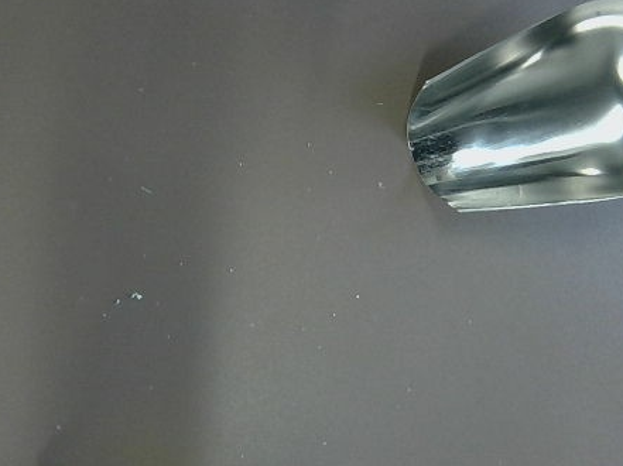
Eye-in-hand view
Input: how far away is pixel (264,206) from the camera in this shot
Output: Around 35.2 centimetres
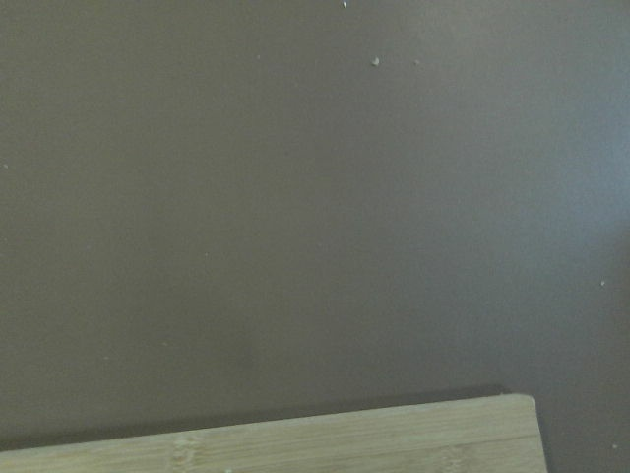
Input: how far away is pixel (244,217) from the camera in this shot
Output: Around 27.0 centimetres
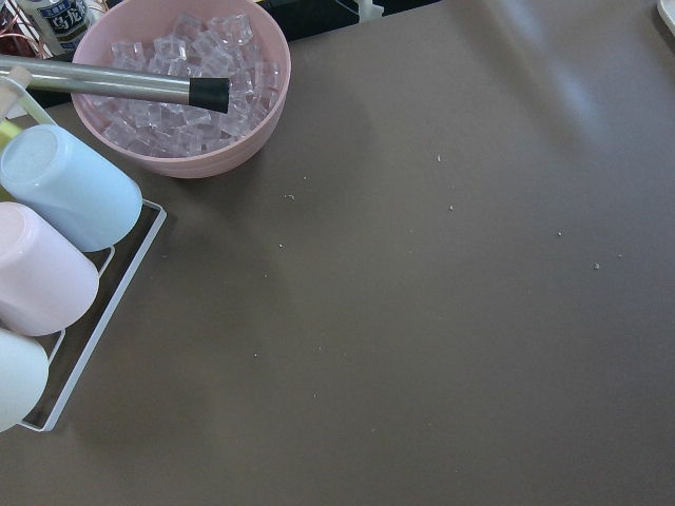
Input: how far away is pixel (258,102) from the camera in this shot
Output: Around 47.9 centimetres
